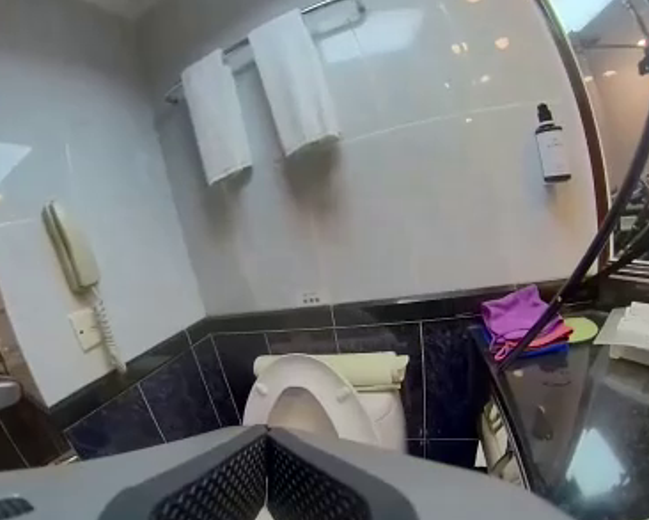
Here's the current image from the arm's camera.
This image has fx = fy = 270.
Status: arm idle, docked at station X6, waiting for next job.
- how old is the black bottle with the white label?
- Can't tell its age from the photo.
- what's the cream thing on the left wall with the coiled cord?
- a wall phone
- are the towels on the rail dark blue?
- No, they're white.
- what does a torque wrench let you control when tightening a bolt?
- It lets you control how much torque is applied to the bolt.
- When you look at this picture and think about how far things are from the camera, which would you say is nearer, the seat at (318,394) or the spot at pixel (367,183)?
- The seat at (318,394)
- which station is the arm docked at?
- station X6
